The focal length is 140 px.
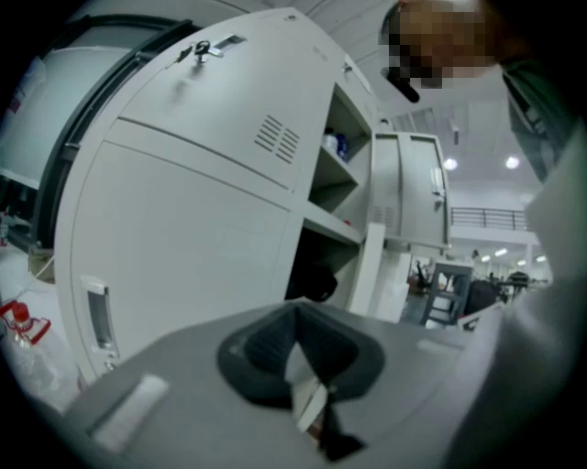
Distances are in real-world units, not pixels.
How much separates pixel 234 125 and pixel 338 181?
0.435 m

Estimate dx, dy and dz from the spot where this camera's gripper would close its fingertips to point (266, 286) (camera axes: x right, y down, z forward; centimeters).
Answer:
(-4.9, 2.1, 7.9)

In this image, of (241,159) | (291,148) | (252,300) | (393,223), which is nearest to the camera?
(241,159)

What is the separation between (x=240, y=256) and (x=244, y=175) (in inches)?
4.03

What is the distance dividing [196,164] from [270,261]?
0.152 metres

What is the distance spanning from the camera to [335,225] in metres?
0.279

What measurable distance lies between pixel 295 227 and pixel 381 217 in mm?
310

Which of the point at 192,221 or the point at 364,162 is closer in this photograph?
the point at 192,221

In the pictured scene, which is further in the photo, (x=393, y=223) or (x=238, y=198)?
(x=393, y=223)

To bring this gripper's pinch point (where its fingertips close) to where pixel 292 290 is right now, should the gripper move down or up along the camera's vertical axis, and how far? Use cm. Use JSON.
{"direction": "down", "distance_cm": 10.6}

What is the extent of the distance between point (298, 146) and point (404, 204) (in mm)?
348

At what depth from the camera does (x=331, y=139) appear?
401 millimetres

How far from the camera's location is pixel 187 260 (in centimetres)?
12.6

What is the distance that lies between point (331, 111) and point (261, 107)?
0.411 metres

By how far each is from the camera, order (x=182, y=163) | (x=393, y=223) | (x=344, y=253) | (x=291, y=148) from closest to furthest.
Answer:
1. (x=182, y=163)
2. (x=291, y=148)
3. (x=393, y=223)
4. (x=344, y=253)

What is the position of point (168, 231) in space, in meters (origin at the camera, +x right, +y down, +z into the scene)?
(-0.129, -0.003, 0.112)

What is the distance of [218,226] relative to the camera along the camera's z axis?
146 millimetres

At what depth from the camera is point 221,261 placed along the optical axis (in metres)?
0.149

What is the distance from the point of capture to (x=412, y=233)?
0.319m

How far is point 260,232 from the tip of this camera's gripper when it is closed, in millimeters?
104

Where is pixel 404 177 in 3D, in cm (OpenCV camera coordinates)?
(34.3, -18.1, 34.9)

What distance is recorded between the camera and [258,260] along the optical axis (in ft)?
0.587

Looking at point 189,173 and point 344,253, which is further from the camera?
point 344,253

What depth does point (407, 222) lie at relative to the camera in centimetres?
32.8

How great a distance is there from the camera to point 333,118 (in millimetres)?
436

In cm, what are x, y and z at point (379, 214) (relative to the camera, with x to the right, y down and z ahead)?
(25.8, -6.1, 38.2)

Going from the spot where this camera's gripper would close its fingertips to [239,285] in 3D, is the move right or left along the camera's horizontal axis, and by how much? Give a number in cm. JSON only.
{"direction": "left", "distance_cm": 7.9}
